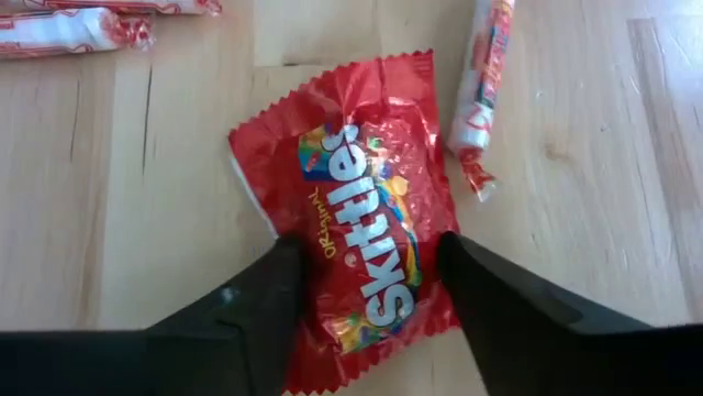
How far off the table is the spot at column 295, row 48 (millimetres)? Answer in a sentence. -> Its height is 0 millimeters.
